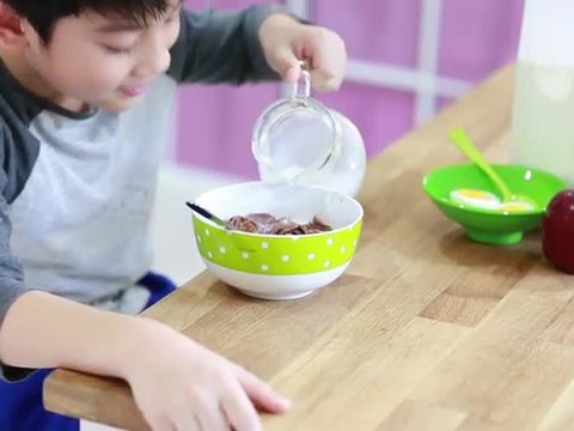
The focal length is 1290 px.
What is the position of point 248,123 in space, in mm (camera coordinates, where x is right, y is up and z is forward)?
(-79, 185, 2604)

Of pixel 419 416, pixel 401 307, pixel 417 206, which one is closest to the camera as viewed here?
pixel 419 416

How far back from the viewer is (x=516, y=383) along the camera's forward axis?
3.17 ft

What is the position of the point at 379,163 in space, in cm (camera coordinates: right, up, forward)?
(10, 6, 144)

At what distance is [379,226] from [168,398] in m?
0.43

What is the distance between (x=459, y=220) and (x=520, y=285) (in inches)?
4.4

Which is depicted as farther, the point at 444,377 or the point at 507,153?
the point at 507,153

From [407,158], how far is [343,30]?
997mm

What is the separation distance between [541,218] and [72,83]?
1.49 ft

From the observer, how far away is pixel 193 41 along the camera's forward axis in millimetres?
1479

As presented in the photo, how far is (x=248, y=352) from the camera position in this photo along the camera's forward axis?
39.4 inches

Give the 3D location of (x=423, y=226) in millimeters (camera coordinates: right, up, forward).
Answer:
(134, -11, 1269)

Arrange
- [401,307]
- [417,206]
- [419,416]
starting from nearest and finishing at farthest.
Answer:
[419,416]
[401,307]
[417,206]

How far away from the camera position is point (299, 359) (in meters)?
0.99

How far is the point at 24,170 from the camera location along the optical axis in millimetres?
1218

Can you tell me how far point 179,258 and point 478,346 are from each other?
1223 millimetres

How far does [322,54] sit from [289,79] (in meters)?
0.05

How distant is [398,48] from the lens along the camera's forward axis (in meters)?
2.36

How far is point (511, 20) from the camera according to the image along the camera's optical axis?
7.28 feet

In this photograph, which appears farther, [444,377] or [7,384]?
[7,384]

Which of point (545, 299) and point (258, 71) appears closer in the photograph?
point (545, 299)

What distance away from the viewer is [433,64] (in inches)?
91.7

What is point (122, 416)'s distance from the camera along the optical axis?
93 centimetres
